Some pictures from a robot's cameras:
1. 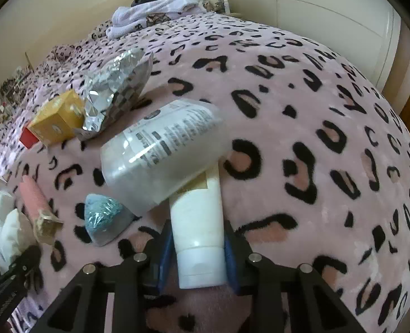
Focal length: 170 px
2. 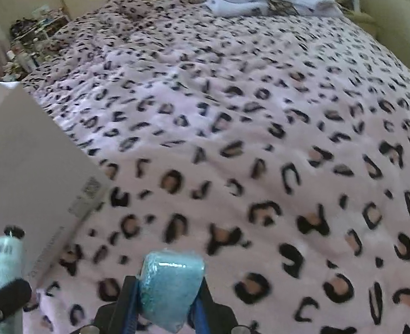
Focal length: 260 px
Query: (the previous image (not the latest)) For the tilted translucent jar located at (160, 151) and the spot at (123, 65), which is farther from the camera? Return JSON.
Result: {"result": "spot at (123, 65)"}
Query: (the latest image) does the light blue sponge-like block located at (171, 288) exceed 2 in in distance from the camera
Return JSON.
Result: {"result": true}
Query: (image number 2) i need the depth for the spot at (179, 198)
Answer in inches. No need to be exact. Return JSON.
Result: {"result_in": 12}
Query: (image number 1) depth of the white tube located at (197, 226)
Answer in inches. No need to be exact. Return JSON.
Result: {"result_in": 4}
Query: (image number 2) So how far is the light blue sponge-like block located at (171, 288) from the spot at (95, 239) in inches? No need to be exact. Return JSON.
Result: {"result_in": 10}
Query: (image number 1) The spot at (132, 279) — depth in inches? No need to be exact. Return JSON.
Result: {"result_in": 2}
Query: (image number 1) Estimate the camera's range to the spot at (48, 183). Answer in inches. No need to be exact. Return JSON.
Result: {"result_in": 6}
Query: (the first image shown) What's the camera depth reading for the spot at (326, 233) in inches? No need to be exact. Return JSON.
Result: {"result_in": 4}
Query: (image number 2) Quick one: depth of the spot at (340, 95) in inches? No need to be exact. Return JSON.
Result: {"result_in": 15}
